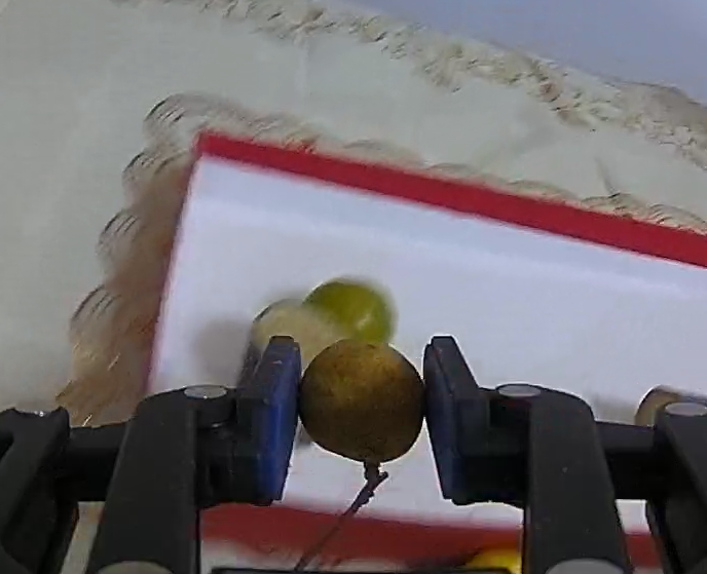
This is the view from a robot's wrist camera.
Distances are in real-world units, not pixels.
Kindly provide the distance between the point at (188, 11) and the point at (25, 115).
=> Approximately 19.3 centimetres
Tell me the distance from the viewpoint to the point at (25, 115).
=> Approximately 35.5 centimetres
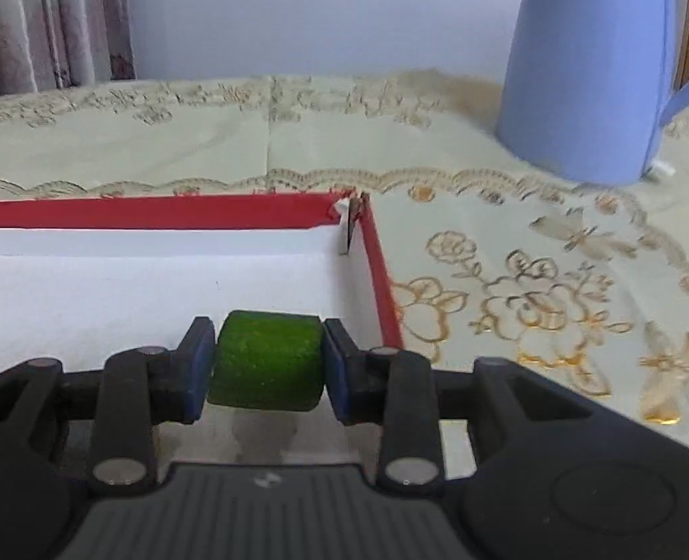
Kindly provide the distance between the point at (407, 433) and the point at (18, 152).
=> Approximately 42.0 centimetres
Tell me the distance from the viewpoint to the point at (439, 35).
=> Approximately 90.3 centimetres
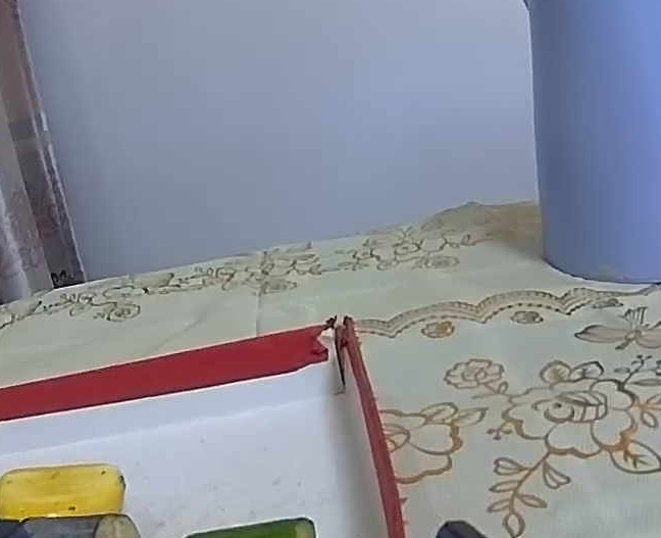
Kindly provide the distance between the point at (28, 180) and the point at (477, 279).
=> Approximately 100.1 centimetres
Tell me the distance from the viewpoint to the point at (345, 201).
=> Approximately 119.3 centimetres
